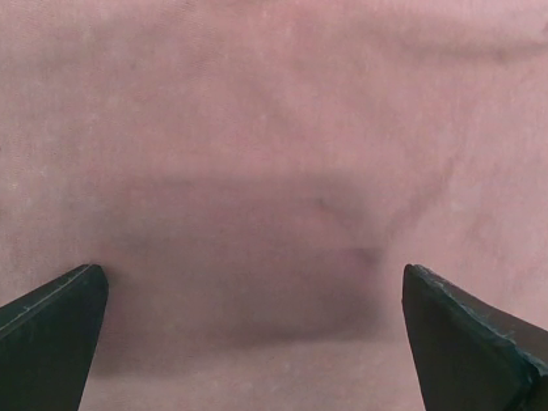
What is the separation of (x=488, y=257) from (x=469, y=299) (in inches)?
2.57

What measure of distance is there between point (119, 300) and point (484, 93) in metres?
0.129

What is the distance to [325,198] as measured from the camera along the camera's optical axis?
15.7cm

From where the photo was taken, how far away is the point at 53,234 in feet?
0.479

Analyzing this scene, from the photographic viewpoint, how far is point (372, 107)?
6.09 inches

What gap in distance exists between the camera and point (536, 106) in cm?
16.4

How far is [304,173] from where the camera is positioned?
155 millimetres

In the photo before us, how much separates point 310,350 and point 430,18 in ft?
0.361

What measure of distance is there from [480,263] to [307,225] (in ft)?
0.202

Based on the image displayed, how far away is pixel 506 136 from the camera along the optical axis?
164 mm

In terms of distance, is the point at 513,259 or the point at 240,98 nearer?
the point at 240,98

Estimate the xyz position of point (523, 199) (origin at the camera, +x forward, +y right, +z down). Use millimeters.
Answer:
(169, 83, -2)

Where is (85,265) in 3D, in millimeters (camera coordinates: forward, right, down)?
(146, -53, 17)

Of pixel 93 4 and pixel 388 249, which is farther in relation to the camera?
pixel 388 249

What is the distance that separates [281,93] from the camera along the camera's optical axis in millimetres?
149

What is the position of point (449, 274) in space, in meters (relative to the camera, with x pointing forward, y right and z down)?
(0.169, 0.058, 0.023)

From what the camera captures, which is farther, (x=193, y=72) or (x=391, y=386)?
(x=391, y=386)

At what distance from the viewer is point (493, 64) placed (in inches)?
6.24

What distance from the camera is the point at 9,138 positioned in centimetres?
13.9

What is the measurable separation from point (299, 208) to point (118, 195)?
2.10 inches

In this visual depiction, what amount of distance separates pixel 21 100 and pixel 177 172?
1.81 inches
